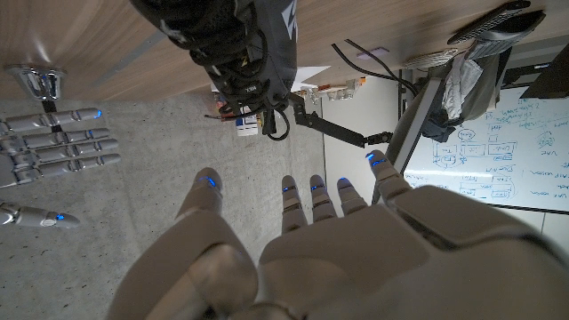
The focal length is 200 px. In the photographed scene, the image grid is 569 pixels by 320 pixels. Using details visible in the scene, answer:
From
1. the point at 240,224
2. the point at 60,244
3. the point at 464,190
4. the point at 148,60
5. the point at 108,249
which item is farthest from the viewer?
the point at 464,190

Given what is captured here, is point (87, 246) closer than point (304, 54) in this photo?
No

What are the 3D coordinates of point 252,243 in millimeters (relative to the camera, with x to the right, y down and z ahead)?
(-228, 459, 1343)

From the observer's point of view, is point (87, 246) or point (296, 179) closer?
point (87, 246)

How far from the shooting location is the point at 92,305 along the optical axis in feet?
2.23

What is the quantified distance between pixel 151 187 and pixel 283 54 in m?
0.86

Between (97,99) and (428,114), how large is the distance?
93.6 centimetres

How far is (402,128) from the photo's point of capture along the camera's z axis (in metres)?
0.49

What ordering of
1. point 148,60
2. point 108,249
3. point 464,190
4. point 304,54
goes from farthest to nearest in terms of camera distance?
point 464,190 → point 108,249 → point 304,54 → point 148,60

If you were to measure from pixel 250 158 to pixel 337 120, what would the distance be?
1161 millimetres

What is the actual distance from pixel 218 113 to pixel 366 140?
0.78 meters

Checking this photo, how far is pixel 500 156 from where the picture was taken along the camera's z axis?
136.7 cm

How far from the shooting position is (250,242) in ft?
4.36

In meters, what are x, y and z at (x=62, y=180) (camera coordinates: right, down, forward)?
(-0.690, 0.032, 0.611)

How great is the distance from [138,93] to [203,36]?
0.68 metres

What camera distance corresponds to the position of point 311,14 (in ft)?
0.94

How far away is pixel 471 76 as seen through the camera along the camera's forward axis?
98.7 cm

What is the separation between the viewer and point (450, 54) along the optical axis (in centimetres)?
71.9

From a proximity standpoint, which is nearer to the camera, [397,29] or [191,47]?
[191,47]

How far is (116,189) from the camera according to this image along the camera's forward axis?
72.3cm

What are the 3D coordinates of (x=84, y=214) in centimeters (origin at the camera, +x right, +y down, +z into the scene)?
(-66.6, 13.7, 65.4)

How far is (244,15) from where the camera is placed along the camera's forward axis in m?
0.12

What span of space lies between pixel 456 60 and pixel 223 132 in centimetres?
124.8
